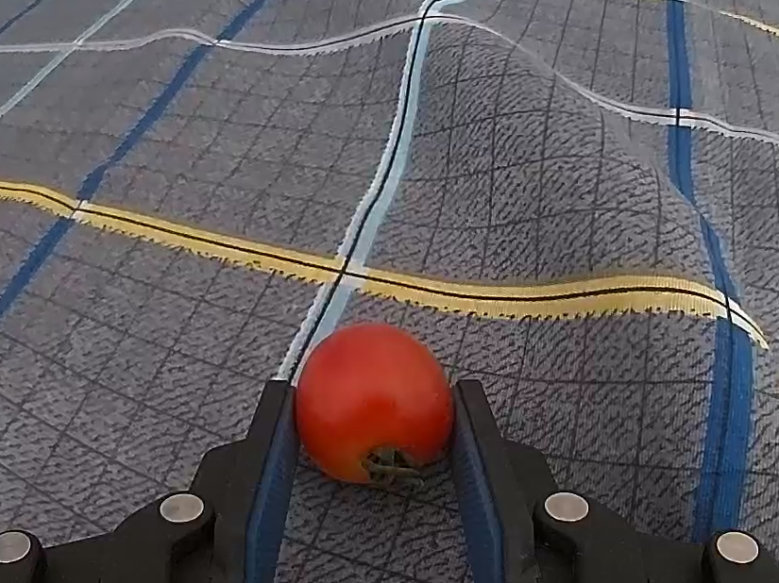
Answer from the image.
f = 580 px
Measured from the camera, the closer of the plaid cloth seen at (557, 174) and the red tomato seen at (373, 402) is the red tomato.
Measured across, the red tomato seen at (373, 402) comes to 3.0 cm.
